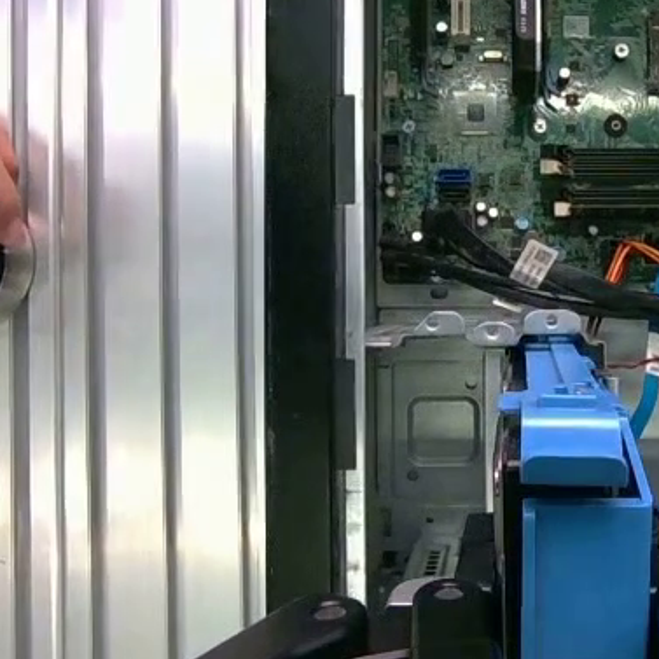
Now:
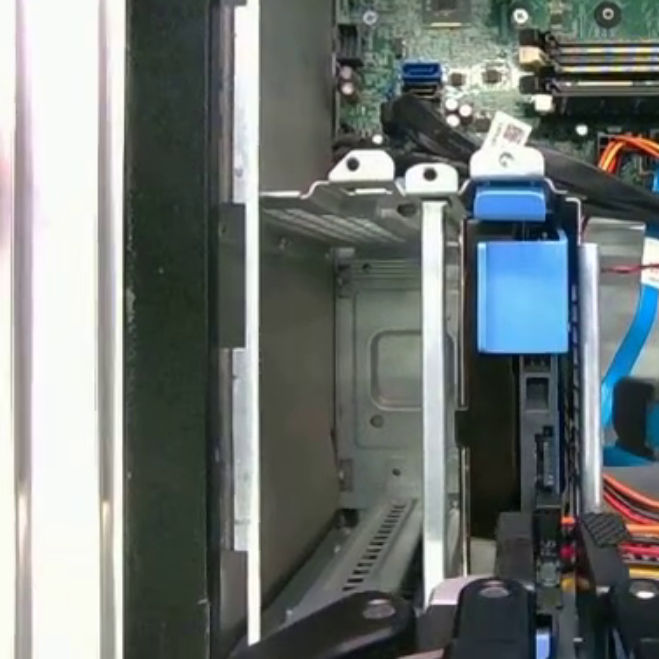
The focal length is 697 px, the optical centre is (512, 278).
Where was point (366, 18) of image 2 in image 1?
[405, 127]
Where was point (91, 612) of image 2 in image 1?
[159, 641]
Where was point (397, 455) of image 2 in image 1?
[430, 505]
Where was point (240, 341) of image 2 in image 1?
[352, 464]
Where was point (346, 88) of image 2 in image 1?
[389, 191]
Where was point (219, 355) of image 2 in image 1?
[336, 476]
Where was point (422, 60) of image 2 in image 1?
[455, 165]
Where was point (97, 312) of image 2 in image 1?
[163, 377]
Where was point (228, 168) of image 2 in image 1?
[341, 331]
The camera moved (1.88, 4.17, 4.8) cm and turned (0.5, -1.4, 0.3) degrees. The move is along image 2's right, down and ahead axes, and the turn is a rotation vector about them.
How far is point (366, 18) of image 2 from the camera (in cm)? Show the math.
Same point in image 1: (405, 127)
Lens distortion: small
With the camera's turn undone = (405, 127) rotated by (-0.5, 1.4, -0.3) degrees = (422, 134)
Shift in y = 134 − 18 = 116 px
Pixels from centre = 134 − 278 = -144 px
Depth = (focal length × move down − pixels from centre × move ahead) / shift = (697 × 4.17 − (-144) × 4.8) / 116 = (2906.49 − (-691.2)) / 116 = 3597.69 / 116 = 31.0 cm
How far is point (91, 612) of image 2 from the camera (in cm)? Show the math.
Same point in image 1: (159, 641)
Lens distortion: too large to triangulate
Estimated depth ≈ 32.2 cm
